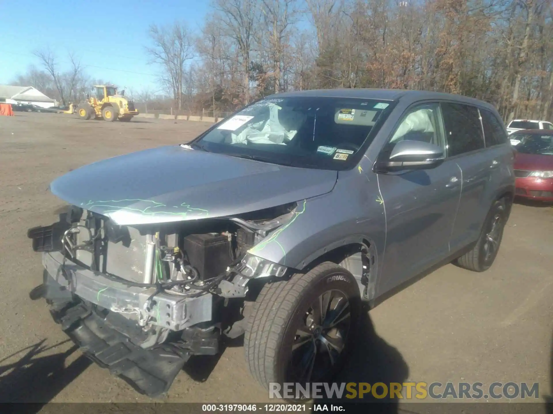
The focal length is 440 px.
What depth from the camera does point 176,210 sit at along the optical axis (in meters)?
2.27

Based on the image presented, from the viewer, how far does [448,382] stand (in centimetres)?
307

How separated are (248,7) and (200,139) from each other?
3314 centimetres

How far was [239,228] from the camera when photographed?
262 centimetres

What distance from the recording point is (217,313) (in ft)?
8.34

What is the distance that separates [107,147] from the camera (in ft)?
51.3

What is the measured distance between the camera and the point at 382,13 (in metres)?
23.4

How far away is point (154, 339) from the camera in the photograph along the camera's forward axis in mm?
2486

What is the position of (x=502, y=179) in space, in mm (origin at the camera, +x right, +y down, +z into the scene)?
(2387, -290, 4691)

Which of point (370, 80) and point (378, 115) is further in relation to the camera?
point (370, 80)

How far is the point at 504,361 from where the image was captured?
11.0 feet

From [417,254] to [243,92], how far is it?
3069cm

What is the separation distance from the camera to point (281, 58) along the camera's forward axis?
28719mm

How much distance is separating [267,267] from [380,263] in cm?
105

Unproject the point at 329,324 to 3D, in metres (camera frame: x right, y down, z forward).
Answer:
(0.33, 0.74, 2.80)

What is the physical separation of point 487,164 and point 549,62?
120ft

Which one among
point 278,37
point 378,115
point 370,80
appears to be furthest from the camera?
point 278,37

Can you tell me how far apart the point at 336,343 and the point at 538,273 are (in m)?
3.47

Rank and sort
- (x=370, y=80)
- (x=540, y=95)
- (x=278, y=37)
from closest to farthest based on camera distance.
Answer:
(x=370, y=80)
(x=278, y=37)
(x=540, y=95)

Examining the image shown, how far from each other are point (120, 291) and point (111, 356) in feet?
1.44

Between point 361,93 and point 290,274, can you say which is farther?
point 361,93

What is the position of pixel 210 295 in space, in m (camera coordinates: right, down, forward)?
(-0.35, 0.47, 2.36)

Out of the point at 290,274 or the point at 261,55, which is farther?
the point at 261,55
